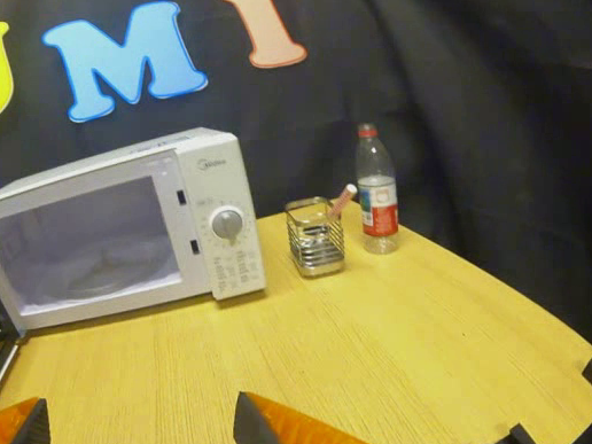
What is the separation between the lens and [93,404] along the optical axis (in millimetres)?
306

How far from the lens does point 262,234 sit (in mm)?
708

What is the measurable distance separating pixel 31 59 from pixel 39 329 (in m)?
0.729

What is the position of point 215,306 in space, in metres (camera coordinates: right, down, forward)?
(-0.106, 0.132, 0.490)

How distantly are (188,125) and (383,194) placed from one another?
1.675 feet

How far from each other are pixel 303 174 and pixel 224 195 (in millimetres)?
511

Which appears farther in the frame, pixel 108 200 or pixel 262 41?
pixel 262 41

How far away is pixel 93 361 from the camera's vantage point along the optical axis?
1.227 ft

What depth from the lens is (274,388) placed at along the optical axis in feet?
1.108

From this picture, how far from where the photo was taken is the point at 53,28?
0.656 m

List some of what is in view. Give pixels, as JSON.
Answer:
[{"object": "microwave", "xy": [109, 230]}]

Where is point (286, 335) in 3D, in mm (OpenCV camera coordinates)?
(-5, 149, 423)

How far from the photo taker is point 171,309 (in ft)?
1.599

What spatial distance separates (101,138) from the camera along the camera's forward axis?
772 millimetres

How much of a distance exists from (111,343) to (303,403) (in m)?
0.265

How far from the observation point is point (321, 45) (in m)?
0.868

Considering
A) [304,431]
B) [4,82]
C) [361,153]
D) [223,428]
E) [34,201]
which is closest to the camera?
[304,431]

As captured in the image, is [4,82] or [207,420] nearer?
[207,420]
